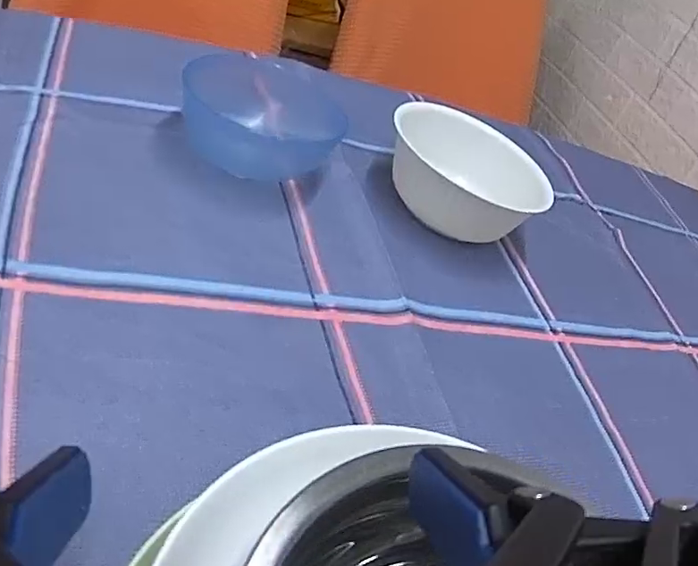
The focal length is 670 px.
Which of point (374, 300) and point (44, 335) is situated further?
point (374, 300)

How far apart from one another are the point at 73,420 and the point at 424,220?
256 mm

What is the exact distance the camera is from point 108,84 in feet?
1.307

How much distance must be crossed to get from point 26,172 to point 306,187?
0.165m

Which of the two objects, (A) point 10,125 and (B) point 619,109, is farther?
(B) point 619,109

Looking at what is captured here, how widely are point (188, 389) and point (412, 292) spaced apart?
0.491 feet

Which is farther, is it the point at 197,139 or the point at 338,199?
the point at 338,199

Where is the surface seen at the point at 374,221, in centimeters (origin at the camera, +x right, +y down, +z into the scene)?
(1.6, -3.6, 39.8)

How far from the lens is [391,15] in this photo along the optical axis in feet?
3.135

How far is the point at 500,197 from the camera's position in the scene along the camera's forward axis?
45.8cm

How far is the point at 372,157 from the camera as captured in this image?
0.459m

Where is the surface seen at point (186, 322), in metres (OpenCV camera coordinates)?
(-0.069, 0.017, 0.279)

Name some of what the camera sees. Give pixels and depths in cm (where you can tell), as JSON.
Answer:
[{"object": "steel bowl", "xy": [359, 561]}, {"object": "white flowered dish", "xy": [243, 526], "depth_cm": 14.9}, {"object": "white bowl", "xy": [471, 173]}, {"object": "blue bowl", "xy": [261, 124]}]

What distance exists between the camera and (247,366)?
0.903ft

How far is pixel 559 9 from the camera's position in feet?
4.036

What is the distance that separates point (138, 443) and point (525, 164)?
1.082 ft

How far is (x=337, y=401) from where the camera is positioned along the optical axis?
0.282m

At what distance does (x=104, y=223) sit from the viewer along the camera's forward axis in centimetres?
30.3
